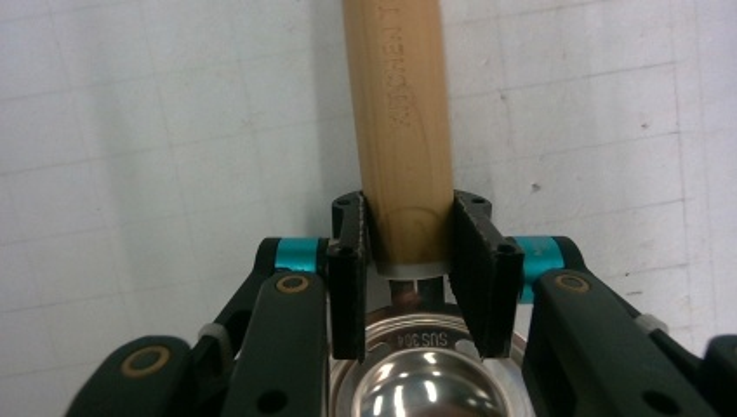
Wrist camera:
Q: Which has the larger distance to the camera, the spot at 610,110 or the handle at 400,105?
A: the spot at 610,110
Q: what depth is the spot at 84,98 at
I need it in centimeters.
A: 10.3 cm
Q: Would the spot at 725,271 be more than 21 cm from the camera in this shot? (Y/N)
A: N
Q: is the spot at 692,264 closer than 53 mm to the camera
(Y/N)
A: N
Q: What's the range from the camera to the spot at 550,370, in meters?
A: 0.063 m
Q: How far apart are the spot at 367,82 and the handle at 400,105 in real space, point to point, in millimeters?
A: 8 mm
